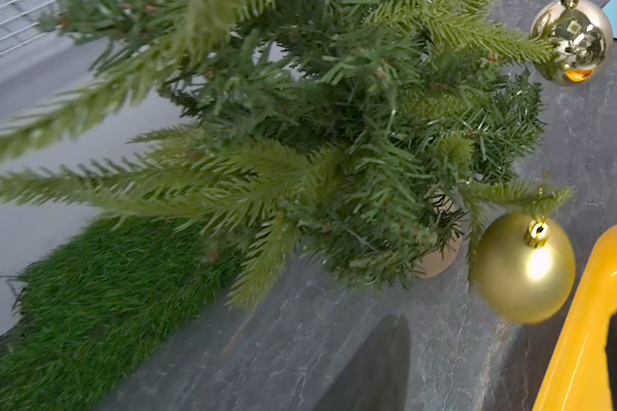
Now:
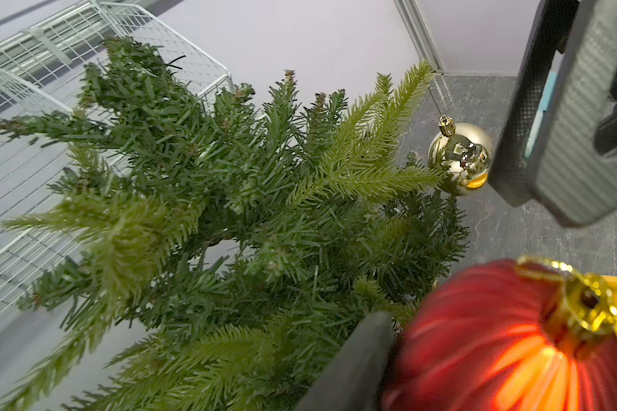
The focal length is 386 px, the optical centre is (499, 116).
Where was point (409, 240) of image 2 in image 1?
[486, 116]
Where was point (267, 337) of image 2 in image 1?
[311, 168]
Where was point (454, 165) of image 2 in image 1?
[562, 45]
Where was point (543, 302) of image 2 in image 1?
moved
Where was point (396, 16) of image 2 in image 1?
out of view
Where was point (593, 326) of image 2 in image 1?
moved
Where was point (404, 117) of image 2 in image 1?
out of view
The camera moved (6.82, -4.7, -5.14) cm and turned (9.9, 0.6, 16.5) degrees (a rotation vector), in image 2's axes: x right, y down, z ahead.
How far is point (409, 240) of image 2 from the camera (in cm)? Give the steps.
Match in image 1: (486, 116)
Lens distortion: small, but non-square pixels can throw off triangulation
Depth ≈ 31.5 cm
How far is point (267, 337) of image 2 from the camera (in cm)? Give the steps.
Match in image 1: (311, 168)
Lens distortion: small, but non-square pixels can throw off triangulation
Depth ≈ 27.8 cm
